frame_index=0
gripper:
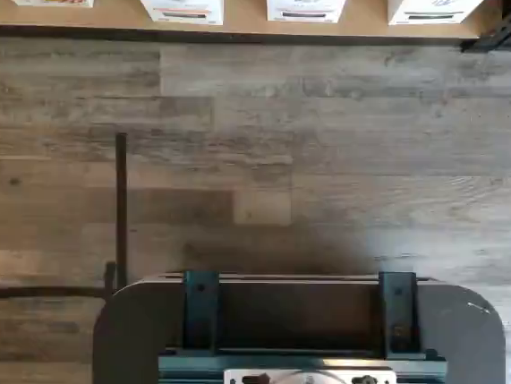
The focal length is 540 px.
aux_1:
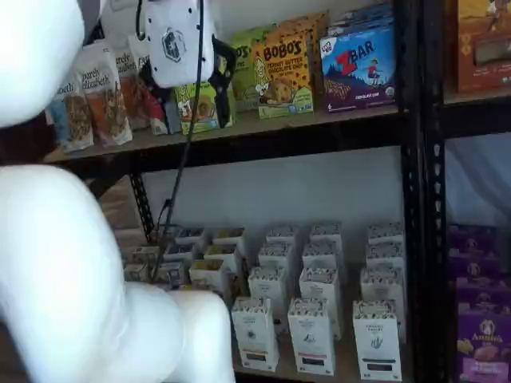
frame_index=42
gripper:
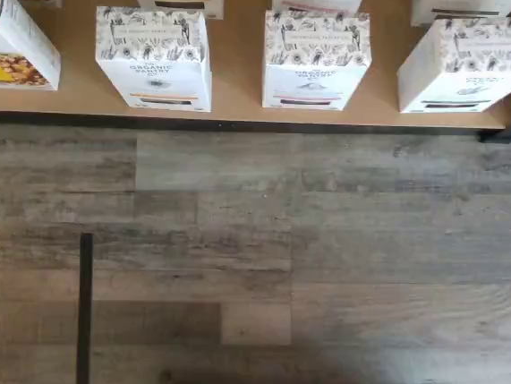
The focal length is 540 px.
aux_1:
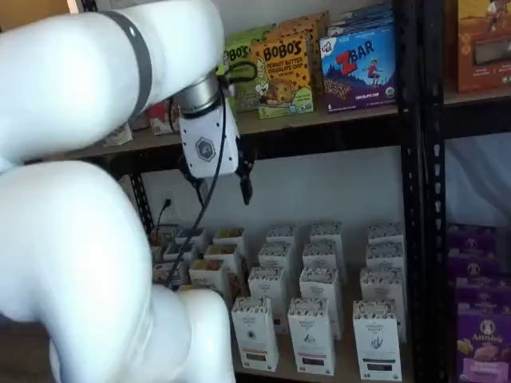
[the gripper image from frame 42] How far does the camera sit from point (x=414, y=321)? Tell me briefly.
The camera sees point (x=414, y=321) at a depth of 826mm.
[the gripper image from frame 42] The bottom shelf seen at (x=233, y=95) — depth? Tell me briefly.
The distance between the lens and the bottom shelf seen at (x=233, y=95) is 804mm.
